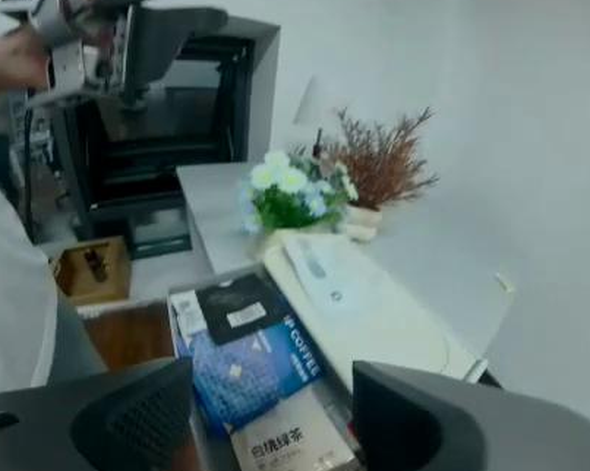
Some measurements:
- How far is the black packet near column 233, row 310 from where the picture was taken?
- The scene depth at the black packet near column 233, row 310 is 20.8 centimeters.
- How far is the flat white box near column 368, row 310 from where the picture was taken?
- The scene depth at the flat white box near column 368, row 310 is 21.9 centimeters.
- How far is the point at column 142, row 329 from where the picture was taken?
- The scene depth at the point at column 142, row 329 is 86.5 centimeters.
- How far is the blue packet near column 248, row 375 from where the picture was taken?
- The scene depth at the blue packet near column 248, row 375 is 17.3 centimeters.
- How far is the point at column 401, row 211 from where the picture was taken?
- The scene depth at the point at column 401, row 211 is 71.2 centimeters.
